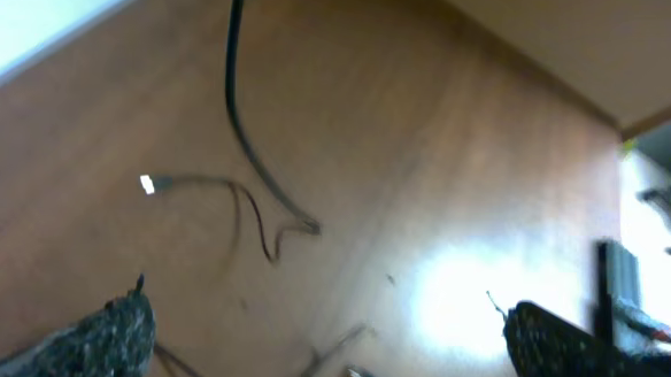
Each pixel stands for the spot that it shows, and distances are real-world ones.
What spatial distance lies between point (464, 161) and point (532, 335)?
0.48 m

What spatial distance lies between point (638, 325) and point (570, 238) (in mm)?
135

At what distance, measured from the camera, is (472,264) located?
1.523ft

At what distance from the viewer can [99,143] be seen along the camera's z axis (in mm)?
368

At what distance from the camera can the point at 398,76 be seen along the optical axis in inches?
22.78

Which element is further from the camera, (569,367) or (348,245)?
(348,245)

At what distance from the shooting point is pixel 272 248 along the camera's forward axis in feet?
1.25

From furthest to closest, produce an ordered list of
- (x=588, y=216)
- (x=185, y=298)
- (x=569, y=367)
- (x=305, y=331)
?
(x=588, y=216) > (x=305, y=331) > (x=185, y=298) > (x=569, y=367)

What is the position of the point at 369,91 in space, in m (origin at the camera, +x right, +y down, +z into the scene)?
(0.049, -0.140, 0.539)

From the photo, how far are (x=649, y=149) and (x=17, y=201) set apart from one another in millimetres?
3174

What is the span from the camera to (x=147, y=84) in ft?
1.36

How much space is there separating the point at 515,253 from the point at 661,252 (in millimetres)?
2305

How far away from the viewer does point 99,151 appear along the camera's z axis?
0.36 m

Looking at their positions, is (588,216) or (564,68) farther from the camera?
(564,68)

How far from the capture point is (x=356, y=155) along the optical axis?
18.77 inches

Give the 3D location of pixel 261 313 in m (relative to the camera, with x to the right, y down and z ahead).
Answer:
(-0.069, 0.117, 0.350)

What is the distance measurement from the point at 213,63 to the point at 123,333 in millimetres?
437

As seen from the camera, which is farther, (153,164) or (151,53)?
(151,53)

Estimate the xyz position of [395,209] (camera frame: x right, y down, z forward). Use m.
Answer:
(0.075, 0.026, 0.460)

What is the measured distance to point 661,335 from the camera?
46.6 cm

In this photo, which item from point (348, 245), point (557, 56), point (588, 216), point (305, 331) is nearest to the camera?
point (305, 331)

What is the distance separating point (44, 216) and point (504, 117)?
0.64m

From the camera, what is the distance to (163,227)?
0.35 meters
